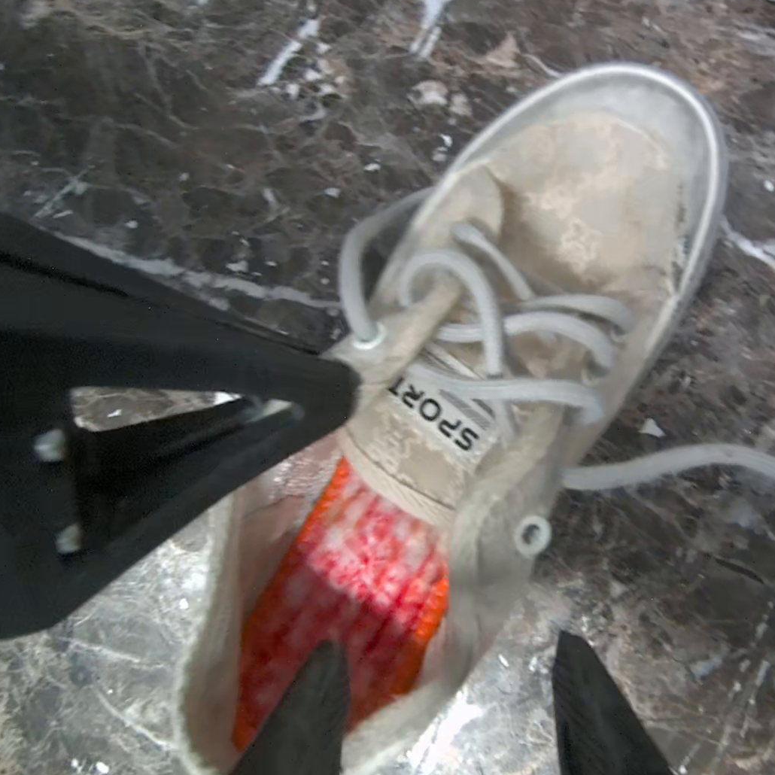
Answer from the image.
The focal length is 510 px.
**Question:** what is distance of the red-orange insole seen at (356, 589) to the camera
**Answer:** I'd say 6.0 in.

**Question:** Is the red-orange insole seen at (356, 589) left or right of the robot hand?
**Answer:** Left, that's it.

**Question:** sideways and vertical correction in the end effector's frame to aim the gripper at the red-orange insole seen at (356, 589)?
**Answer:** The gripper should go 1.1 in to the left and 1.3 in down.

